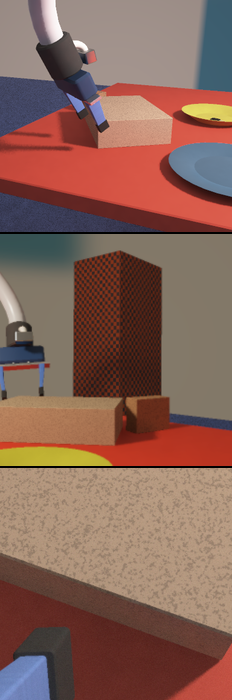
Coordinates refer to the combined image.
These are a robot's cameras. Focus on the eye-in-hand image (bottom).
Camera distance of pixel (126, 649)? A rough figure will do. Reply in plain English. The scene depth at pixel (126, 649) is 180 millimetres.
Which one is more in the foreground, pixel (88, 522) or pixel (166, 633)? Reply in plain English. Of the two, pixel (88, 522) and pixel (166, 633), the one nearest the camera is pixel (88, 522).
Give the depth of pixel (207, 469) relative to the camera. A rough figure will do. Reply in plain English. The z-distance from the camera to pixel (207, 469) is 129 millimetres.
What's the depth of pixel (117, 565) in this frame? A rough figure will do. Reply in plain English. The range from the camera to pixel (117, 565) is 126 millimetres.
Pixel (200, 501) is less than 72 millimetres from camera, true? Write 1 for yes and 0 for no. 0
